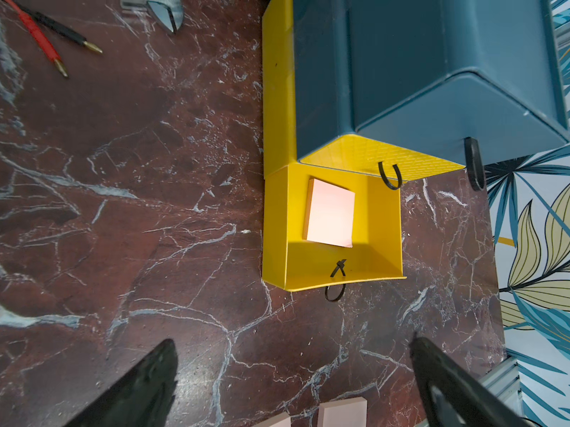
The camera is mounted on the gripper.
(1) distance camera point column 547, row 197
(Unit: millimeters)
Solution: 566 millimetres
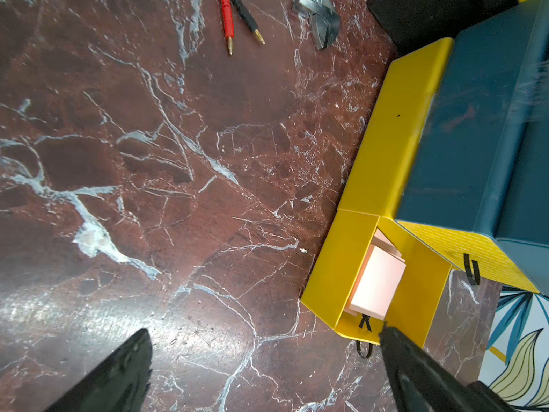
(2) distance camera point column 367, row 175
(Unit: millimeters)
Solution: 274 millimetres
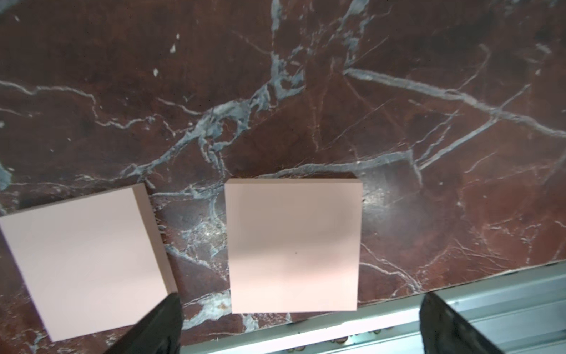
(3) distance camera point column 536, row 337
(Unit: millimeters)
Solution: 159 millimetres
